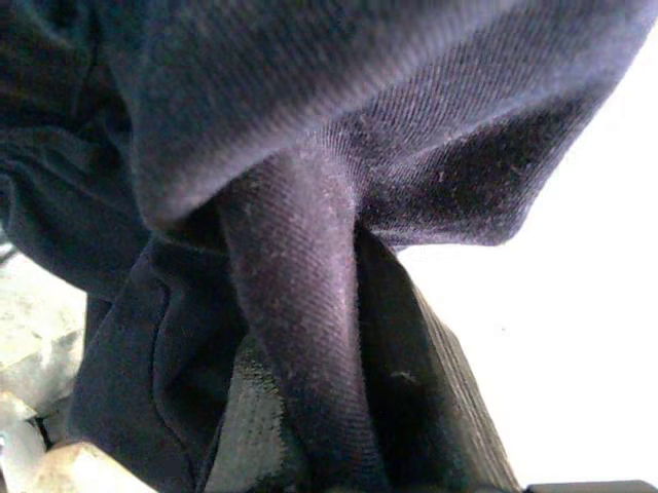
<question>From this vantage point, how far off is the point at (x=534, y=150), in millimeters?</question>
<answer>78 millimeters</answer>
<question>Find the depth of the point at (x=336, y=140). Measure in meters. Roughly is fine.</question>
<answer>0.06 meters</answer>
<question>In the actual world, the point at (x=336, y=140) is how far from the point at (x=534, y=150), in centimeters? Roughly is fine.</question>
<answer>4 centimeters</answer>
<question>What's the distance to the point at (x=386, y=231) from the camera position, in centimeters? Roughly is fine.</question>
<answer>10 centimeters</answer>
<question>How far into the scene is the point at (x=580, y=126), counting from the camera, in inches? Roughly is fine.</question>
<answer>3 inches</answer>
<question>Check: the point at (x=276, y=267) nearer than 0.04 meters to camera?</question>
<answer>no</answer>
